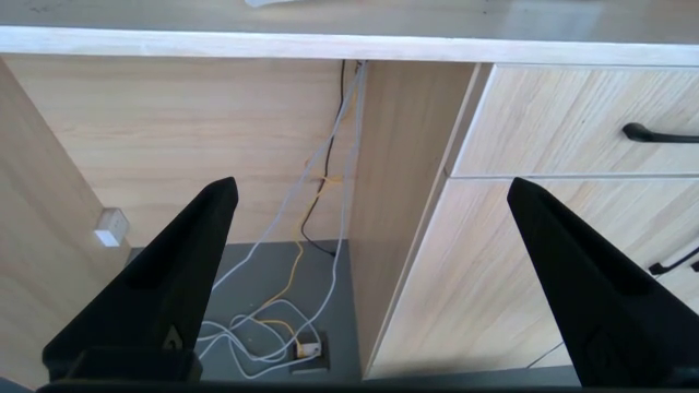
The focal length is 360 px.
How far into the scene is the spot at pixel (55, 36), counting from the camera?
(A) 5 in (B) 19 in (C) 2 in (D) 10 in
D
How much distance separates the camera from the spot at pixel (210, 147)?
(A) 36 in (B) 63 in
A
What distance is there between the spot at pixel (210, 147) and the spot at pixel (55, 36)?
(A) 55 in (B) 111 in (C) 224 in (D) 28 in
D
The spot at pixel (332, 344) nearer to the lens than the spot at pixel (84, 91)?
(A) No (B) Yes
A
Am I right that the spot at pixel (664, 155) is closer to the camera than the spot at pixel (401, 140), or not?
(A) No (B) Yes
B
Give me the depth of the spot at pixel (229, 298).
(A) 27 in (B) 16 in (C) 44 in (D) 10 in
C
